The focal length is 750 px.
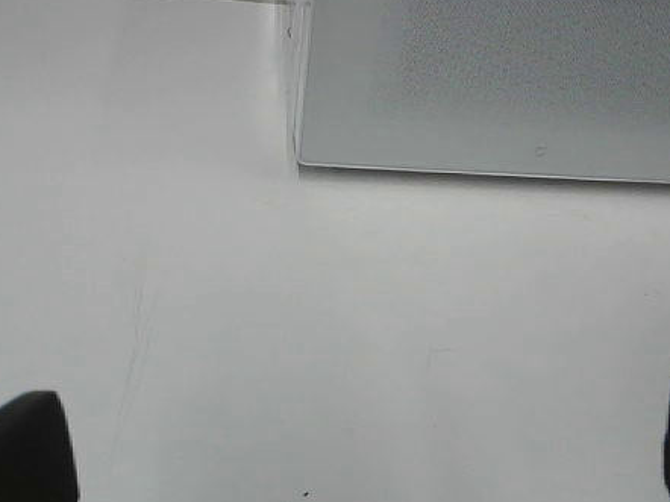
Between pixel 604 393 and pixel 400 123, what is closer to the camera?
pixel 604 393

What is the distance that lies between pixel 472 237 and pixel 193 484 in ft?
0.685

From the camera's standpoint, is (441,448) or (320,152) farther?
(320,152)

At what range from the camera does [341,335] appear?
0.383 m

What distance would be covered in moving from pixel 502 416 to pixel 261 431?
0.373ft

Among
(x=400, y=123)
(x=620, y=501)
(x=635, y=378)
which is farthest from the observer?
(x=400, y=123)

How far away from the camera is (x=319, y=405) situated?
35.5 centimetres

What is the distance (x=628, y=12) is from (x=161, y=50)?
324 mm

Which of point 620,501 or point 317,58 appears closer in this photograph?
point 620,501

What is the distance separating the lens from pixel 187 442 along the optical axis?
33.9 centimetres

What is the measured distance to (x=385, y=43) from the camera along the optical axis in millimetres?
390

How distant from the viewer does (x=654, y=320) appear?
0.400m

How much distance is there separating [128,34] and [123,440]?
33.4 centimetres

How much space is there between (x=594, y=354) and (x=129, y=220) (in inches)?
10.43

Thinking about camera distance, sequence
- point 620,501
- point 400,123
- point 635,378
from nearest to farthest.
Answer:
point 620,501 → point 635,378 → point 400,123

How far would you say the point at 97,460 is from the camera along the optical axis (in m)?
0.332

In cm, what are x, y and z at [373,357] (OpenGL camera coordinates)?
(1.9, -5.3, -37.5)

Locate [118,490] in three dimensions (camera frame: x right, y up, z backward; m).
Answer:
(-0.091, -0.101, -0.323)

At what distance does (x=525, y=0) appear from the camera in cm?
37.6

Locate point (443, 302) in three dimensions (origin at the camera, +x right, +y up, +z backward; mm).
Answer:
(58, -28, -399)

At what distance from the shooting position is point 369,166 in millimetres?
451

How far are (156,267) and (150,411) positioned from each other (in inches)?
3.49

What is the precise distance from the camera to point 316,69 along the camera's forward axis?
0.398m
